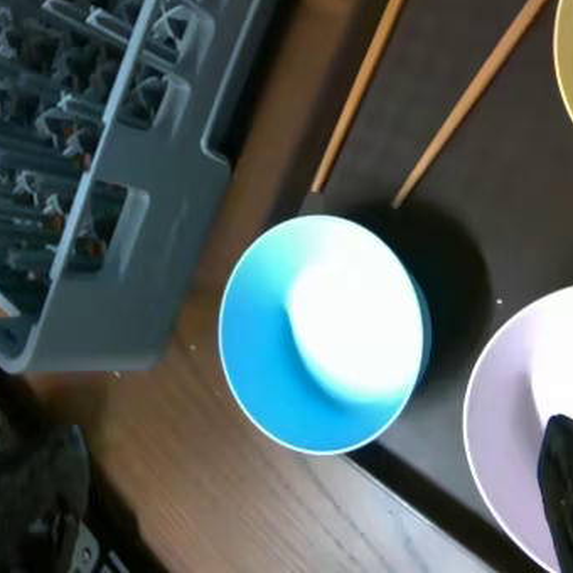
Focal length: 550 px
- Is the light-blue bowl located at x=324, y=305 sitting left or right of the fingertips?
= right
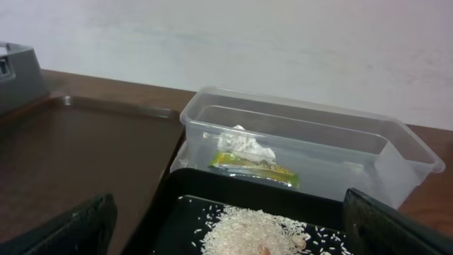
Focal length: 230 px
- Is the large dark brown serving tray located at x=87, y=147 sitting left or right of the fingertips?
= left
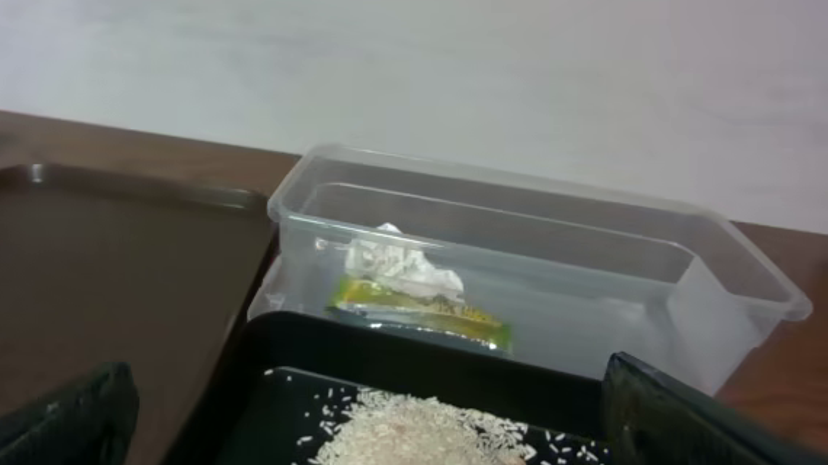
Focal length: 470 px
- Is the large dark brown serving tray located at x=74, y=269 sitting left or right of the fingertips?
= left
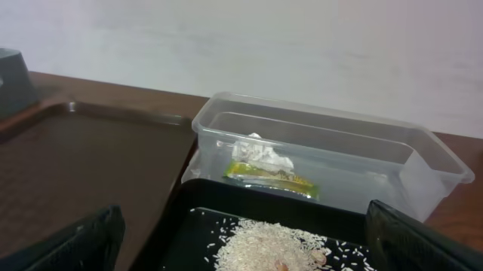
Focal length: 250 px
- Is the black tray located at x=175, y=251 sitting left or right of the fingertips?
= left
